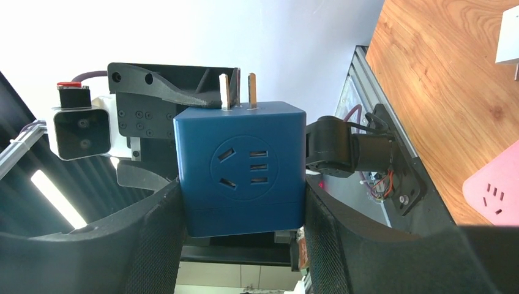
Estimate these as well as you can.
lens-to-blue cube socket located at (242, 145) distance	4.5 inches
